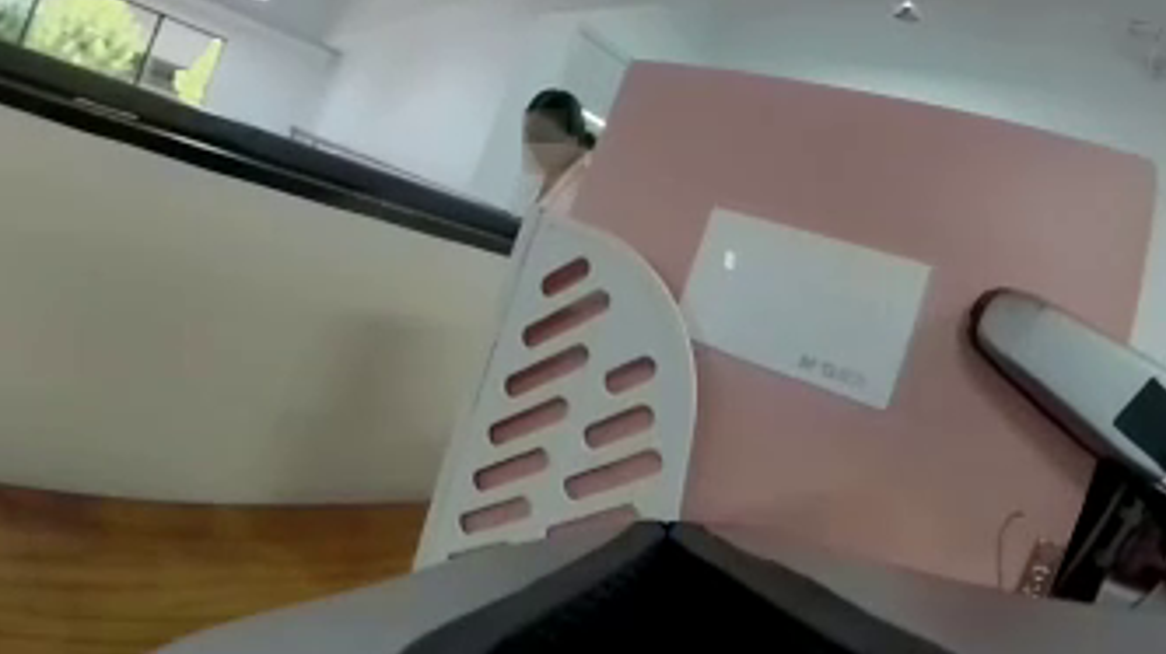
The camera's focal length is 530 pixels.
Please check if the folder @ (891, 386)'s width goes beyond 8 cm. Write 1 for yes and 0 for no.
0
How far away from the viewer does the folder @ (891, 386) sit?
In this image, the depth of the folder @ (891, 386) is roughly 16.4 cm.
